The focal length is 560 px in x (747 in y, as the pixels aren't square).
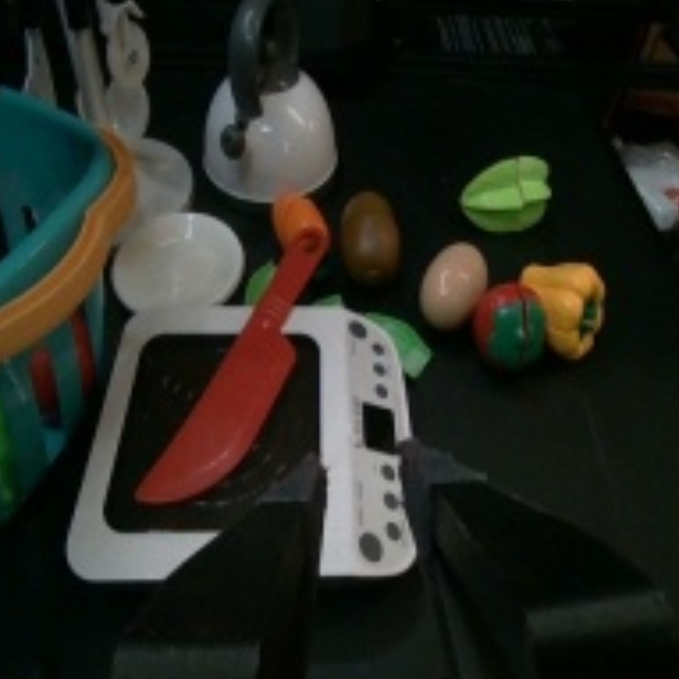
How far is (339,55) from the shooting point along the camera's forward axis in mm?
684

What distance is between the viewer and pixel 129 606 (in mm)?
326

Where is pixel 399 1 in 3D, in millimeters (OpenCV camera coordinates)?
(83, -347, 781)

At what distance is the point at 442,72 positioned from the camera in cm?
72.1

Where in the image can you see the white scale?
[268,446]

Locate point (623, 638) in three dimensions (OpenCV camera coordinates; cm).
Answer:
(2.7, 2.2, 5.2)

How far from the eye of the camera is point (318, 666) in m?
0.307

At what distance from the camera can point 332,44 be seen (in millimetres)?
683

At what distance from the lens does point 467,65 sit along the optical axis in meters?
0.717

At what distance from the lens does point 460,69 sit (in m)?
0.718

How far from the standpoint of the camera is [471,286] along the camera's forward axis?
1.442 feet
